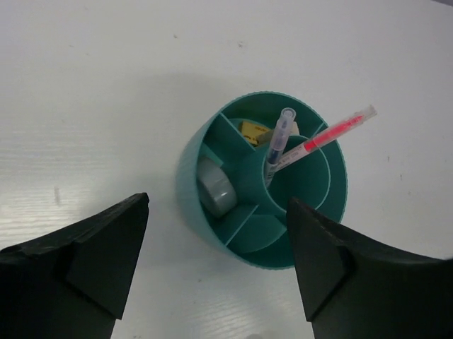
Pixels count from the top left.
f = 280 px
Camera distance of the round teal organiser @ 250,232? The estimated depth of the round teal organiser @ 250,232 from the camera is 29.5 centimetres.
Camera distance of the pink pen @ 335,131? The estimated depth of the pink pen @ 335,131 from the camera is 19.5 centimetres.
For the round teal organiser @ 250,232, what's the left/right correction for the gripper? I need to move sideways to line up with the round teal organiser @ 250,232, and the move is 3.1 centimetres to the right.
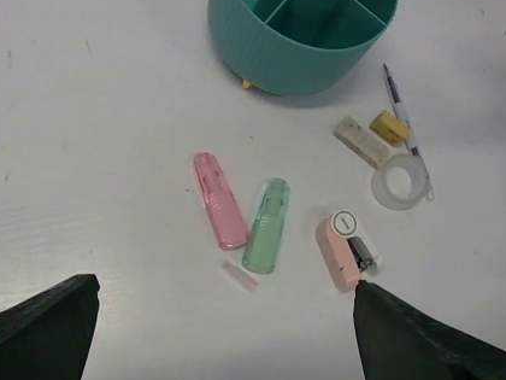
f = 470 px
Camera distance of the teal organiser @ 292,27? The estimated depth of the teal organiser @ 292,27 from the camera is 39.3 centimetres.
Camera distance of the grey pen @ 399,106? The estimated depth of the grey pen @ 399,106 from the camera is 47.1 centimetres.
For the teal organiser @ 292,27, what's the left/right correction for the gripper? I need to move sideways to line up with the teal organiser @ 292,27, and the move is 4.5 centimetres to the right.
